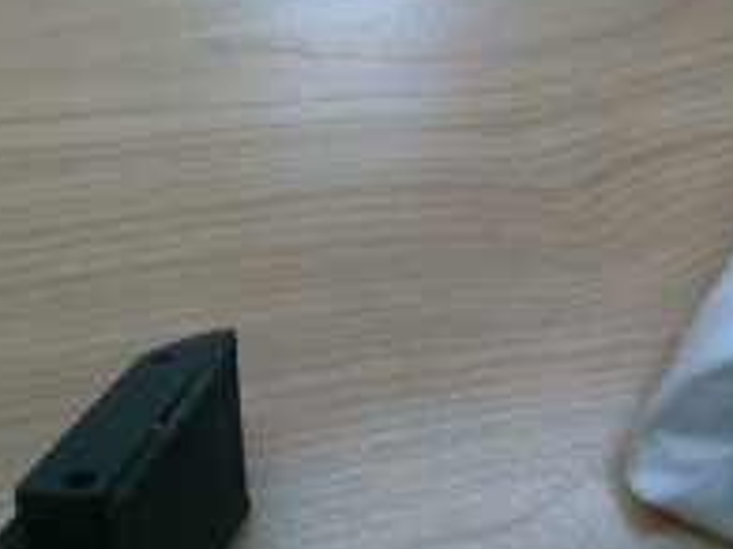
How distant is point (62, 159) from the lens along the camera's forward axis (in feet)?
0.462

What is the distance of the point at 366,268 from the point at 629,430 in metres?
0.047

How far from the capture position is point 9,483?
0.109m

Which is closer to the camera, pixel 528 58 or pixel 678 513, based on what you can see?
pixel 678 513

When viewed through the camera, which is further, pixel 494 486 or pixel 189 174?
pixel 189 174

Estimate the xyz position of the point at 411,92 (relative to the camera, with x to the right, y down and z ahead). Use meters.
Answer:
(0.009, -0.033, 0.150)

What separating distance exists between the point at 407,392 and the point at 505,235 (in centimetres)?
3.3

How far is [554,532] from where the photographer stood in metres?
0.104

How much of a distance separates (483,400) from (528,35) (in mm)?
79

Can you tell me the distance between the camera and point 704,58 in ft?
0.512

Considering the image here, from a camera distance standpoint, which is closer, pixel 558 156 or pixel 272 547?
pixel 272 547

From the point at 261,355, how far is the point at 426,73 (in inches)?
2.55

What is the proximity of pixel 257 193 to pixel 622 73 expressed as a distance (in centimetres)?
7.2

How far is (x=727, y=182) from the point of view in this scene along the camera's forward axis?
0.138 m

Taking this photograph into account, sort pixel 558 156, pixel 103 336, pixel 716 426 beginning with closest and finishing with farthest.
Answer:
1. pixel 716 426
2. pixel 103 336
3. pixel 558 156

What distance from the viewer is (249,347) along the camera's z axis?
120 mm

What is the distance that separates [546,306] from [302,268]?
38 mm

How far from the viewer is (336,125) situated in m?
0.145

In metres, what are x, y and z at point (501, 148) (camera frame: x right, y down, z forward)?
(0.024, -0.022, 0.143)

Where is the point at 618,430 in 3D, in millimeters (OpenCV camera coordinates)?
(36, 22, 112)

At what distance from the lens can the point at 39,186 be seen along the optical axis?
0.138 meters

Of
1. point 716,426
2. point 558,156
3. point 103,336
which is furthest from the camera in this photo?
point 558,156

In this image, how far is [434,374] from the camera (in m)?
0.118
